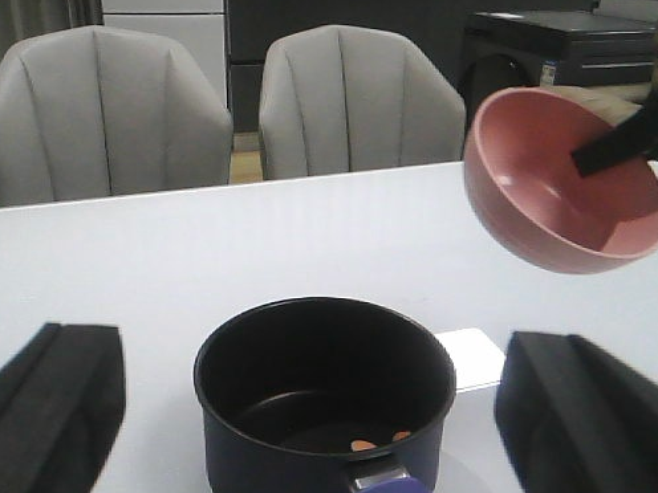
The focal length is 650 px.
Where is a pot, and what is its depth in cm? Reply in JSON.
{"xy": [304, 379], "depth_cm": 52.3}
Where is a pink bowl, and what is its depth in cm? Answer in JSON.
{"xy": [569, 223], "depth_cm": 44.0}
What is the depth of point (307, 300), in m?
0.497
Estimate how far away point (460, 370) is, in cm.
56.3
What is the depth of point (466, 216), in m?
0.877
